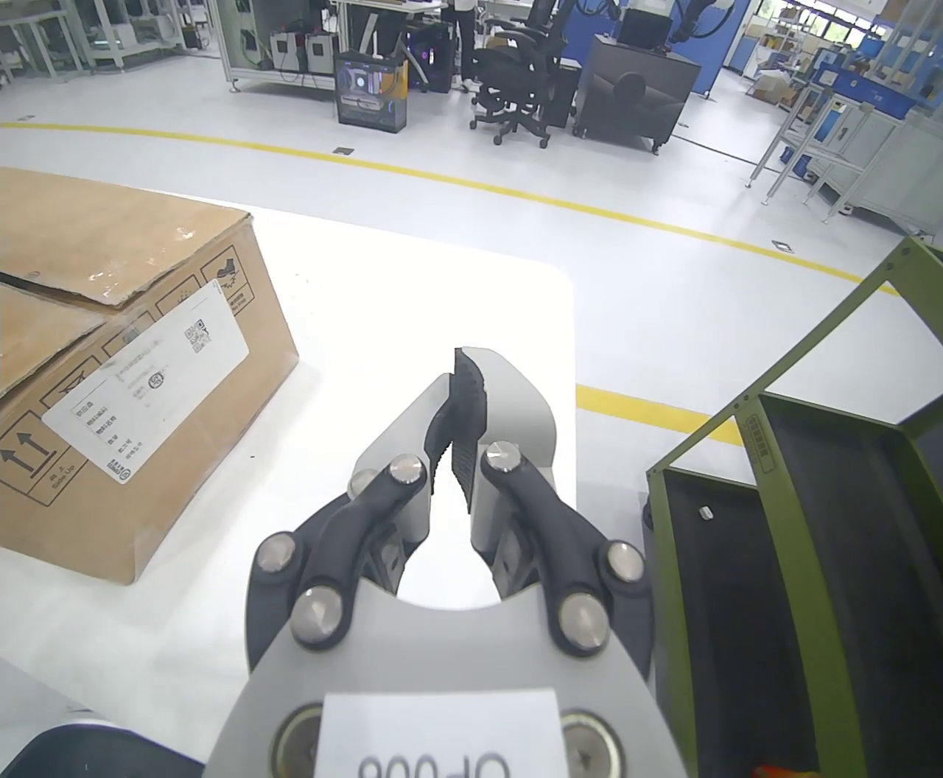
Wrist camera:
### quick one: does the green metal rack at (800,595) move right or left to get to the white label at (129,406)?
A: left
B: right
A

### In the image, to move the green metal rack at (800,595) to the box at (145,339), is the direction down or up?
A: up
B: down
A

### left or right: which way does the green metal rack at (800,595) go to reach the box at (145,339)?
A: right
B: left
B

